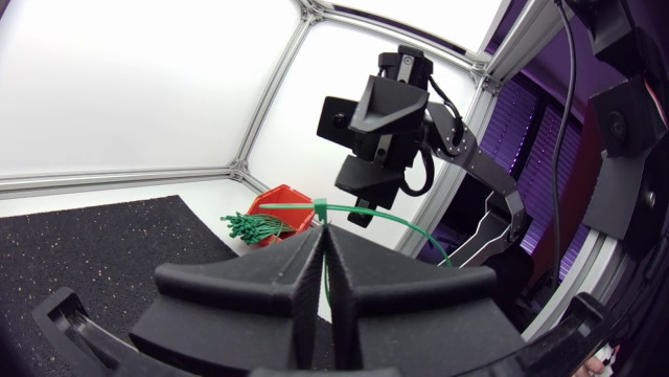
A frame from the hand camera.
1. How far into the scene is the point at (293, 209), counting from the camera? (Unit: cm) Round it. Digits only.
76
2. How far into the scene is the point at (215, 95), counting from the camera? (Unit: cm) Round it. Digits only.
71
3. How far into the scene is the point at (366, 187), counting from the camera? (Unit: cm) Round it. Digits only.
19
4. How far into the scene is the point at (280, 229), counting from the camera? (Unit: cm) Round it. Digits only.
60
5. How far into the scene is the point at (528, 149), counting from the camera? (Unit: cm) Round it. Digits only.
180
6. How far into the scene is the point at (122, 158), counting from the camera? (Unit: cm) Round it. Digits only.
49
